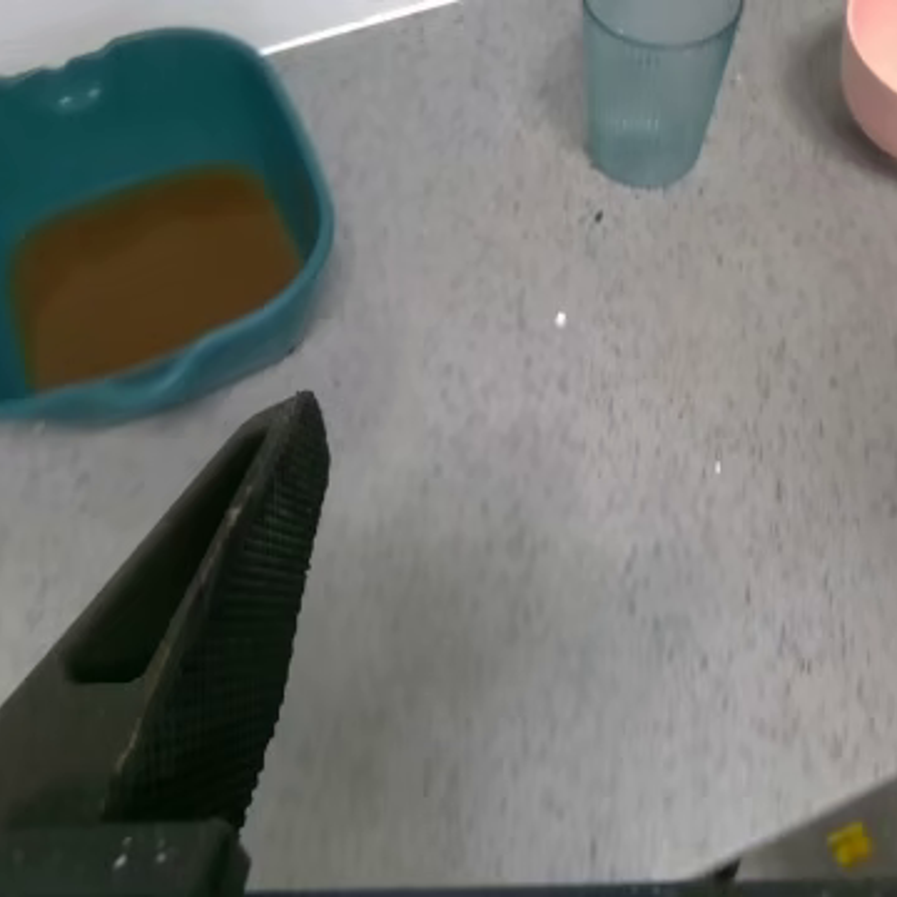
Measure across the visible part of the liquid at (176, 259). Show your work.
Real size ≈ 15.4 cm
Edges: (18, 324), (279, 218)
Size in pixels = √((279 − 18)² + (324 − 218)²) = 282 px
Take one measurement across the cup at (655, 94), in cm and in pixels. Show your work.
Real size ≈ 7.0 cm
Edges: (586, 94), (716, 94)
Size in pixels = 716 − 586 = 130 px
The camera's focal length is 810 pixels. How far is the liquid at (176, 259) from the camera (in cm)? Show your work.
Depth = focal length × real size / size in pixels = 810 × 15.4 / 282 = 44.2 cm
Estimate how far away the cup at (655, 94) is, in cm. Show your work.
Depth = focal length × real size / size in pixels = 810 × 7.0 / 130 = 43.6 cm
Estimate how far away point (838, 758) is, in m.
0.362
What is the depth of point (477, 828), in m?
0.349
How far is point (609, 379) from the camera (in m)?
0.441
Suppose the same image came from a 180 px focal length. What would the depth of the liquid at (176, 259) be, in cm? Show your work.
Depth = focal length × real size / size in pixels = 180 × 15.4 / 282 = 9.8 cm
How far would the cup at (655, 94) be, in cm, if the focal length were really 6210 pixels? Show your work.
Depth = focal length × real size / size in pixels = 6210 × 7.0 / 130 = 334.4 cm
